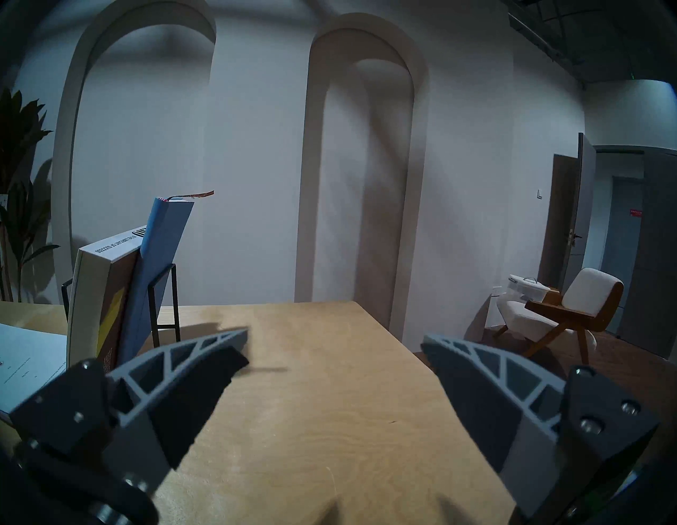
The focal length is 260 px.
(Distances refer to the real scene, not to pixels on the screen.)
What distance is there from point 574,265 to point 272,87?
3.27m

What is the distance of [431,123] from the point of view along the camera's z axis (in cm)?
157.0

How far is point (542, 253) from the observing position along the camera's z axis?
2.55 metres

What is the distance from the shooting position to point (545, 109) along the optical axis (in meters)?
2.21

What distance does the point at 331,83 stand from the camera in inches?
58.78

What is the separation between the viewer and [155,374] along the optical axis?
70mm

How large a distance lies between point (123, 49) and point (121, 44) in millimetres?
39

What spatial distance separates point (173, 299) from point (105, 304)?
207mm

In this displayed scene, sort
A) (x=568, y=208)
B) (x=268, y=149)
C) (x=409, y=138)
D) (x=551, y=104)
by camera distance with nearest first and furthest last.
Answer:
(x=268, y=149) → (x=409, y=138) → (x=551, y=104) → (x=568, y=208)

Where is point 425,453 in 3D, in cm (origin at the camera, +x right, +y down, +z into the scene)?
(9.3, 20.3, 25.0)

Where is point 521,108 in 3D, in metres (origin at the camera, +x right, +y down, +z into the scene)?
(1.709, -1.426, 2.086)

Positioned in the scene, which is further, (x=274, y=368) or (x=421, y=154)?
(x=421, y=154)

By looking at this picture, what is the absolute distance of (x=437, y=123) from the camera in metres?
1.58

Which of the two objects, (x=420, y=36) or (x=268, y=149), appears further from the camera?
(x=420, y=36)

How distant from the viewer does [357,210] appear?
1.73 metres

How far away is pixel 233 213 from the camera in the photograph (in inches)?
50.94

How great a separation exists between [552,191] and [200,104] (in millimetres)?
3239

